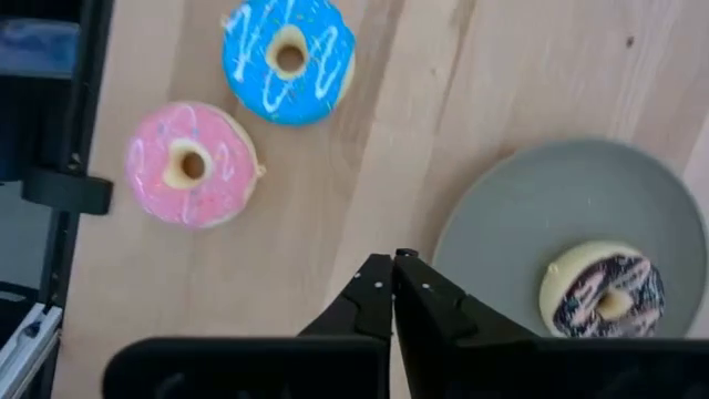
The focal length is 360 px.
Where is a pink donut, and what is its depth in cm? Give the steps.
Location: (193, 170)
Opposite edges: (134, 135), (249, 195)
Apparent size = √((249 - 134)² + (195 - 135)²) = 130 px
True size ≈ 7.9 cm
Distance from the camera = focal length × true size / apparent size = 360 × 7.9 / 130 = 21.9 cm
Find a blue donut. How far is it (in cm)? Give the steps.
Location: (291, 99)
Opposite edges: (223, 63), (353, 63)
Apparent size = 353 - 223 = 130 px
True size ≈ 7.9 cm
Distance from the camera = focal length × true size / apparent size = 360 × 7.9 / 130 = 21.9 cm
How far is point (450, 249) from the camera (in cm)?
25.6
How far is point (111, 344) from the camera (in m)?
0.272
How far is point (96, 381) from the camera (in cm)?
27.7
